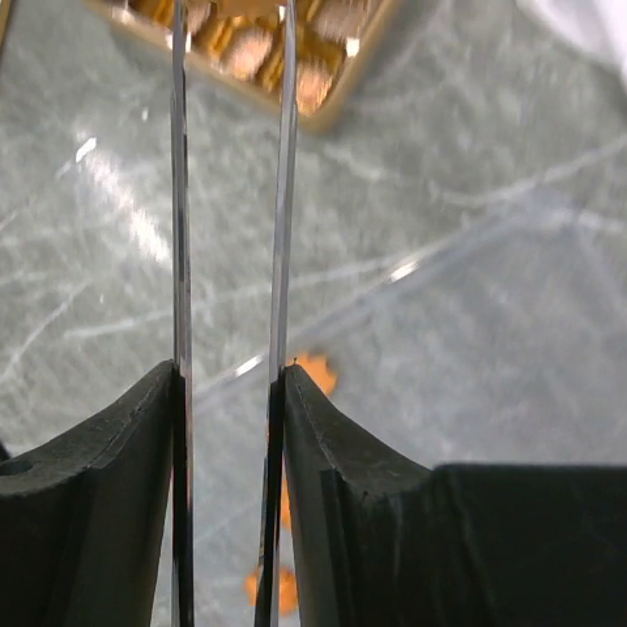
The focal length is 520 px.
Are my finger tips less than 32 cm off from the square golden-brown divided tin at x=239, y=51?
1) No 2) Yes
2)
